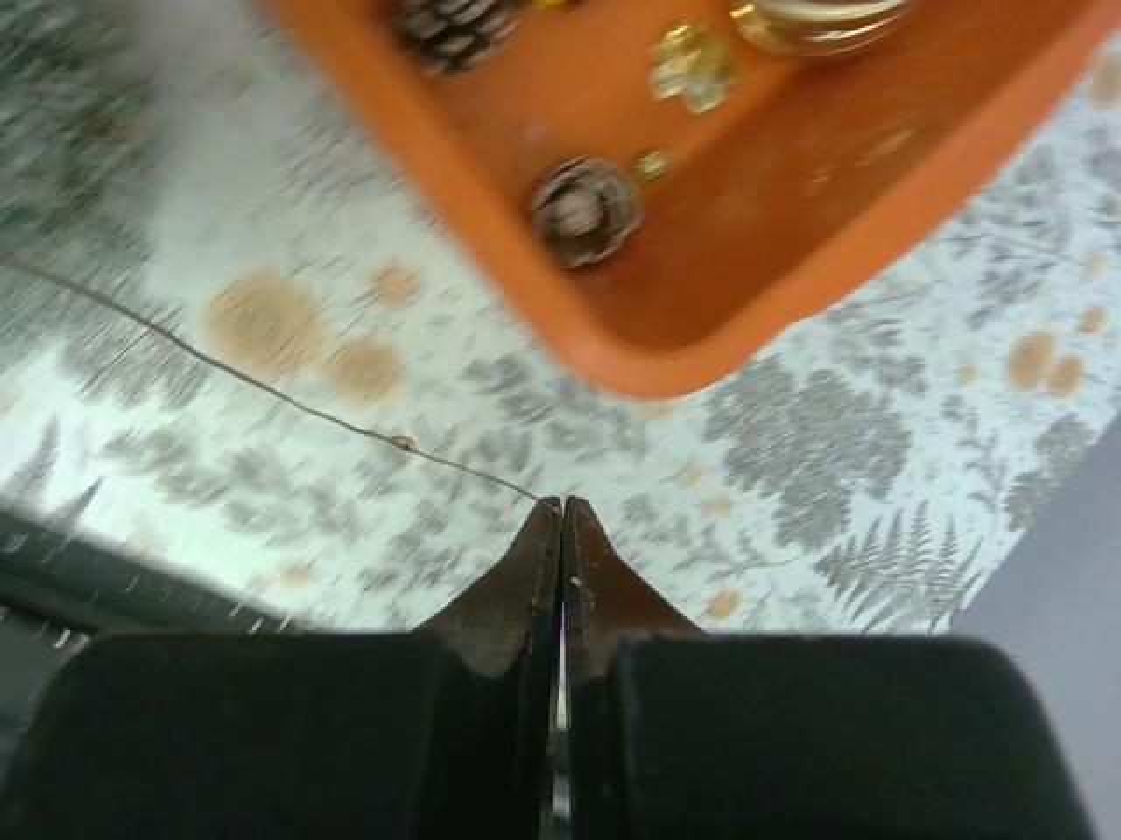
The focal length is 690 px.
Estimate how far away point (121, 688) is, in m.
0.032
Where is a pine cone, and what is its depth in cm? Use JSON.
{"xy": [458, 34], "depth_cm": 22.3}
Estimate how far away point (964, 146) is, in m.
0.224
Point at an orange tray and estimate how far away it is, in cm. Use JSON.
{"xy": [796, 188], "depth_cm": 24.7}
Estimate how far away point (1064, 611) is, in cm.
47.5
